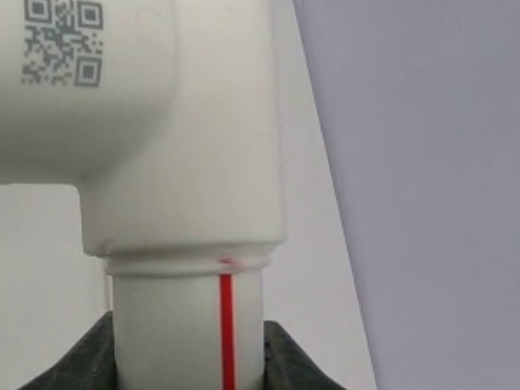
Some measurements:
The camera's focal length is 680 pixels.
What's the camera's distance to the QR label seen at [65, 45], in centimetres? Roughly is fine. The depth is 9 cm.
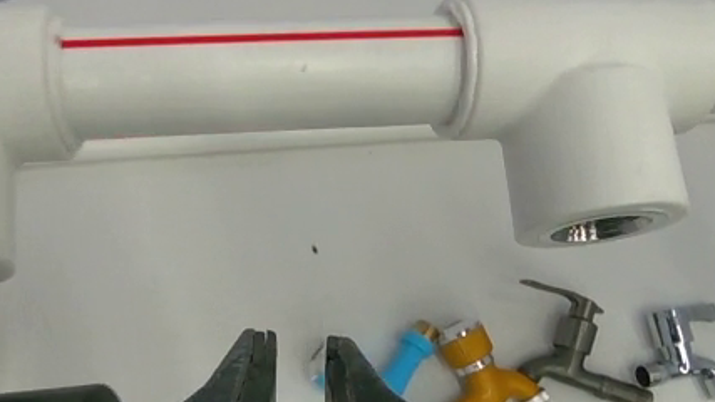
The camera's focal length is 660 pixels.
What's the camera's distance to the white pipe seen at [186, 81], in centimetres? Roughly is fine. The depth is 14 cm.
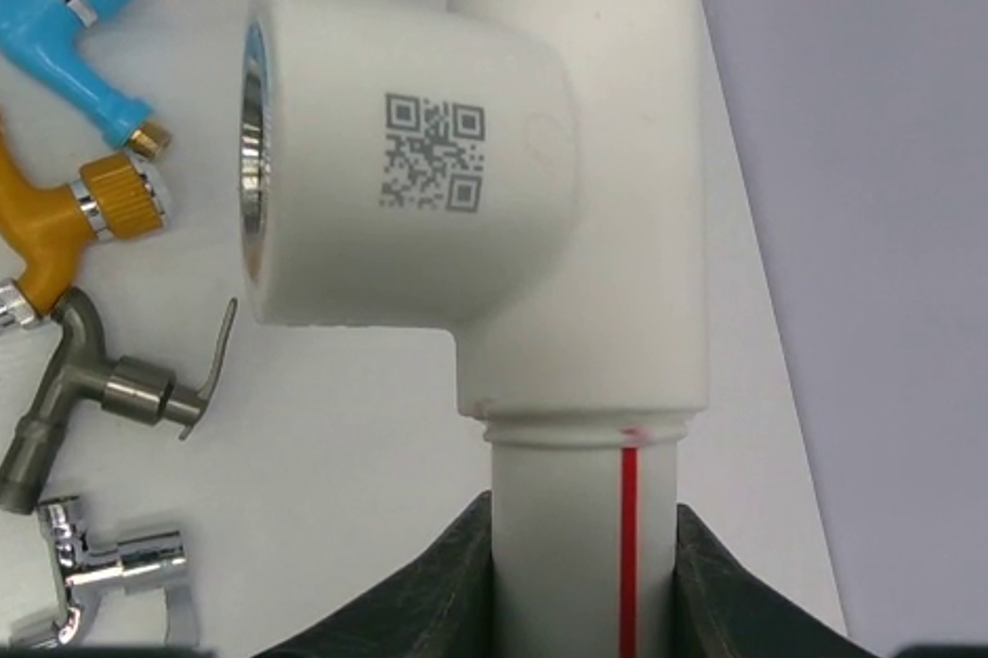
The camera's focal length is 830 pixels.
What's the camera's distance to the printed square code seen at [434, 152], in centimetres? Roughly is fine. The depth is 8 cm.
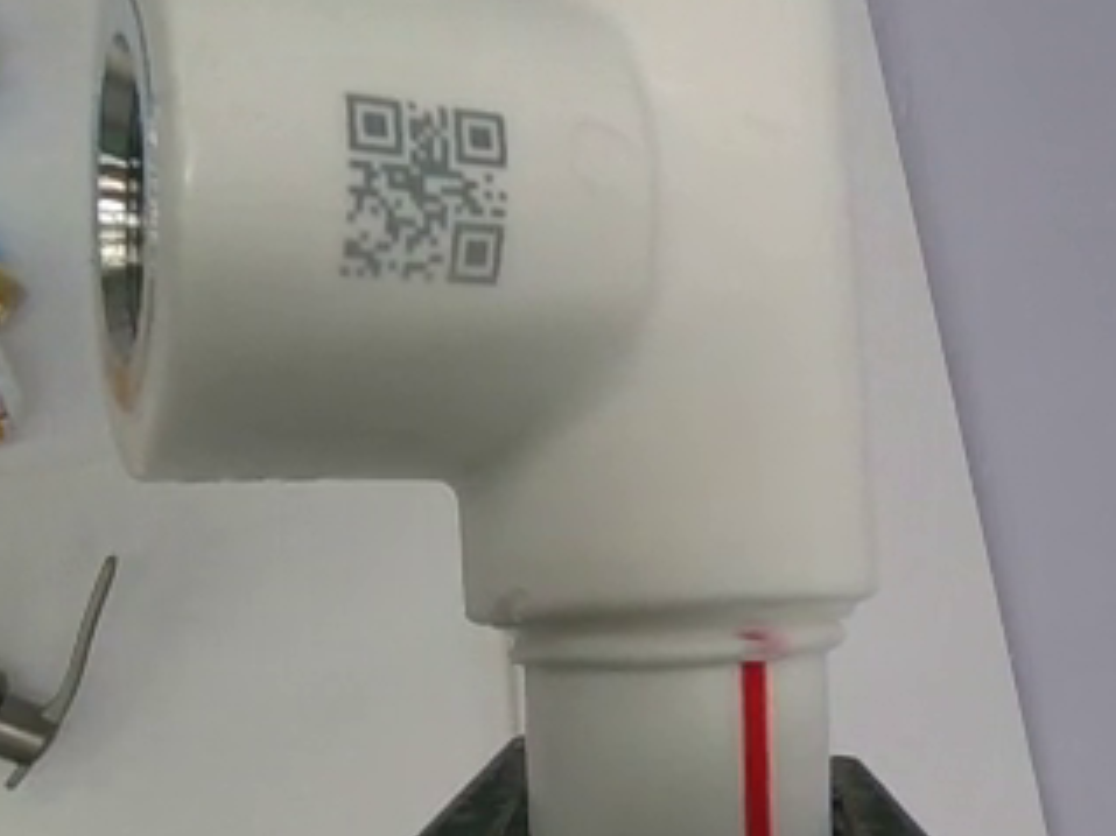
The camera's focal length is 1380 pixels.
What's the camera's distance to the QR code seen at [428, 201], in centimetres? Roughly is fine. The depth is 9 cm.
